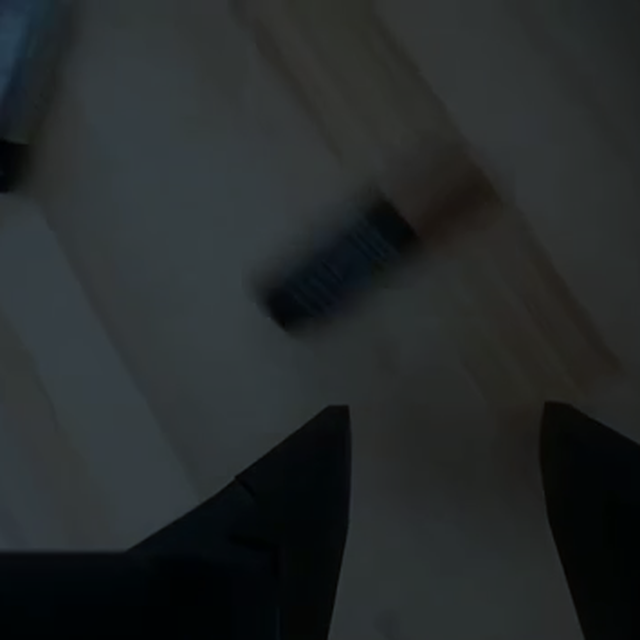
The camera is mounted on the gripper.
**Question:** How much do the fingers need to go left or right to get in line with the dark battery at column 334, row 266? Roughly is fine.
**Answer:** 2 cm to the left

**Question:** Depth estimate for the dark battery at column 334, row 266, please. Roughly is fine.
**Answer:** About 12 cm

